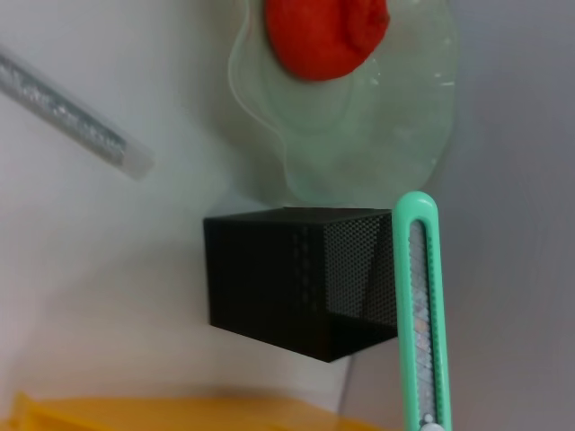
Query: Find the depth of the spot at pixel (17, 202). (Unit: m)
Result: 0.273 m
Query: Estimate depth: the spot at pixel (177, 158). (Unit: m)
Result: 0.332 m
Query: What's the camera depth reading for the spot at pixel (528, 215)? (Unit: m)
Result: 0.380 m
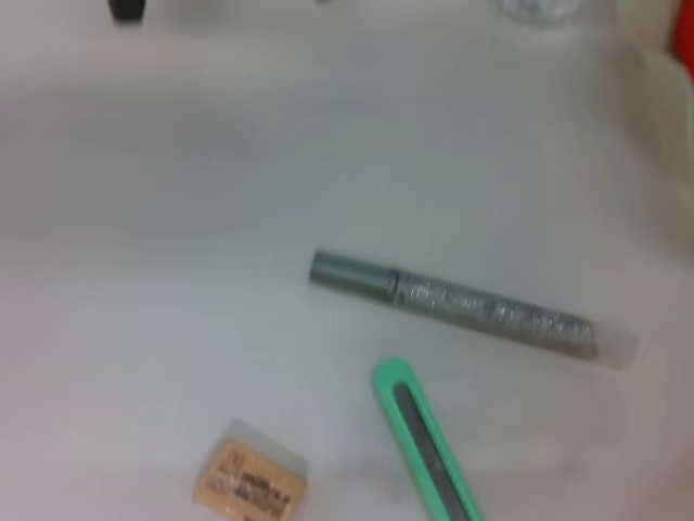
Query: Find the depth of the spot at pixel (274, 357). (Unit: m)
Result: 0.241 m
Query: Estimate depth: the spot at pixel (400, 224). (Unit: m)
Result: 0.268 m
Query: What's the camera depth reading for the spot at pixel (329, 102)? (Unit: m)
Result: 0.283 m
